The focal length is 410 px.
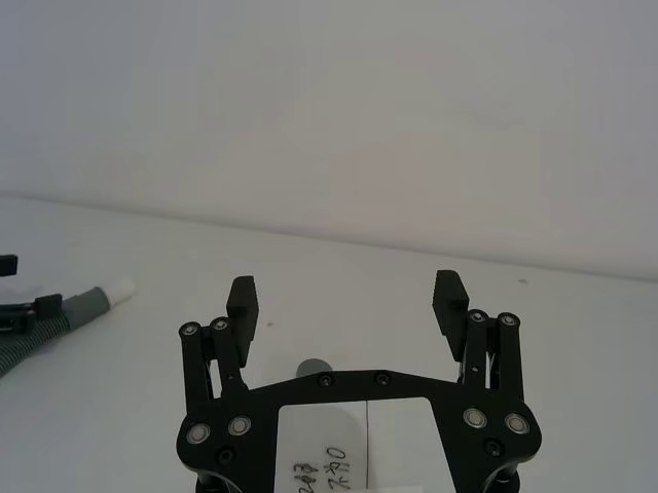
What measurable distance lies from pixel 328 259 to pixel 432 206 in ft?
0.506

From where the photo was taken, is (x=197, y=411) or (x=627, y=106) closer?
(x=197, y=411)

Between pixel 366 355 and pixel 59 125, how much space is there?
534mm

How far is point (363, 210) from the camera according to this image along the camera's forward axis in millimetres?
557

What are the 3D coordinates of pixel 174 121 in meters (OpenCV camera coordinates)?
(-0.204, -0.167, 0.536)

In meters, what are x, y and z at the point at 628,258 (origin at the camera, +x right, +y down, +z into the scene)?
(0.393, 0.015, 0.524)

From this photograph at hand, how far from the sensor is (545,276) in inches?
20.00

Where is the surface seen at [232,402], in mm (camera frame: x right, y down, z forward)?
(-28, 45, 117)

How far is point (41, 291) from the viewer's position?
466 mm

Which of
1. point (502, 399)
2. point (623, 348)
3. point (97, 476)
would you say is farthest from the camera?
point (623, 348)

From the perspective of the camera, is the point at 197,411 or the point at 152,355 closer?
the point at 197,411

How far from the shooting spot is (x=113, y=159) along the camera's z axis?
586mm

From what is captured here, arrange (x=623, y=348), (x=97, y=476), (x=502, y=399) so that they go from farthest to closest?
(x=623, y=348) → (x=97, y=476) → (x=502, y=399)

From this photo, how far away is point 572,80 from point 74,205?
69.5cm

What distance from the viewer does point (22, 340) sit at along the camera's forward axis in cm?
36.2

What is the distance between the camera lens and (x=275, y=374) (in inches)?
14.78

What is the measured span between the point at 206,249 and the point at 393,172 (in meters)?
0.265

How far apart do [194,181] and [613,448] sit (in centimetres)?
55.8

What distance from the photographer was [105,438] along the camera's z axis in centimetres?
31.6

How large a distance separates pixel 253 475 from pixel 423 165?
18.03 inches

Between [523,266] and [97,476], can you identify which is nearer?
[97,476]

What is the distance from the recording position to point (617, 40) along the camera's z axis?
1.323 feet

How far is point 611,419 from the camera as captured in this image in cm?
34.5
